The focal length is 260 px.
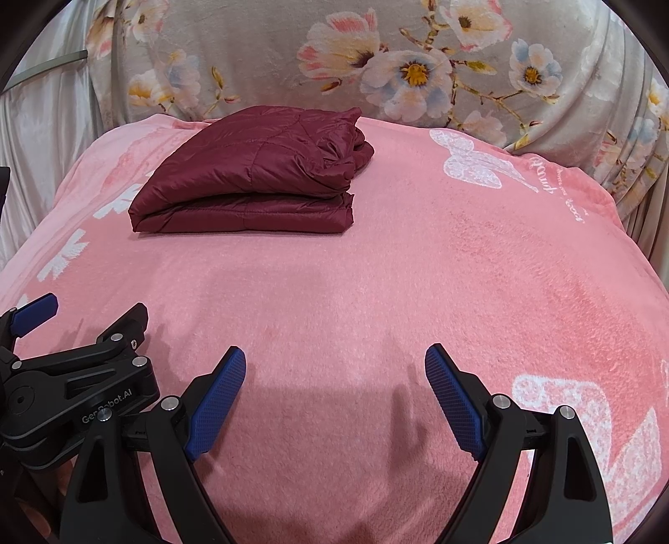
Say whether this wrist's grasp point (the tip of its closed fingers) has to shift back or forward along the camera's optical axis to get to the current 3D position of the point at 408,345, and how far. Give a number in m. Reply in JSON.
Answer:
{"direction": "forward", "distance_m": 0.022}

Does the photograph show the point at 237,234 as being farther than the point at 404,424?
Yes

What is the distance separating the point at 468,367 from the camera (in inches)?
5.43

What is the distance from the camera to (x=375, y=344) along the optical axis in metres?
0.152

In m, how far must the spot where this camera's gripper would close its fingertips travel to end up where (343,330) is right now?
0.031

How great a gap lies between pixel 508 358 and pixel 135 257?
1.118ft

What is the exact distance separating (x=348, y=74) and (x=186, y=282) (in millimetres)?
550

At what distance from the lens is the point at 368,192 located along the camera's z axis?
0.996 feet

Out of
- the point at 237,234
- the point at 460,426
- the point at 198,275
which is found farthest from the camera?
the point at 237,234

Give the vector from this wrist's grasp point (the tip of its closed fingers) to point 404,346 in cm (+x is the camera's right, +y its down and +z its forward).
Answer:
(4.0, 0.3, 2.1)

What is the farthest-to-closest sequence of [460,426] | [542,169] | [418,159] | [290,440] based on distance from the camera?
[542,169] > [418,159] > [290,440] > [460,426]

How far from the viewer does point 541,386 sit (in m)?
0.121

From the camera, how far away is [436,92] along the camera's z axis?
0.452 metres

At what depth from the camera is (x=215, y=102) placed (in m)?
0.513

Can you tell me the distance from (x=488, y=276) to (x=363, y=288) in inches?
4.42

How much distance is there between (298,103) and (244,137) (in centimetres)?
40.2

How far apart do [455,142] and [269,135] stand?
1.516 ft

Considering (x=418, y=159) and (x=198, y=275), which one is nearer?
(x=198, y=275)

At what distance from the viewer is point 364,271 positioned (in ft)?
0.652

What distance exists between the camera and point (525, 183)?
0.382 meters

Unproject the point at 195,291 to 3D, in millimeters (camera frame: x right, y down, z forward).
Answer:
(-109, 8, 180)

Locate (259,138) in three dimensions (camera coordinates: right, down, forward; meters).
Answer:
(-0.077, -0.144, 0.226)

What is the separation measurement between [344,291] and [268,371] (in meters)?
0.077

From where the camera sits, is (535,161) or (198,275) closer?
(198,275)

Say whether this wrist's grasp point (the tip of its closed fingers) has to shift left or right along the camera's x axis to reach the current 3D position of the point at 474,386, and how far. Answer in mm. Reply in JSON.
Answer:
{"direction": "right", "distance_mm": 49}

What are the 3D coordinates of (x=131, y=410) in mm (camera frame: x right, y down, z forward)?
(-83, 52, 70)

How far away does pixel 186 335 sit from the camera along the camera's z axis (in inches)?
5.96
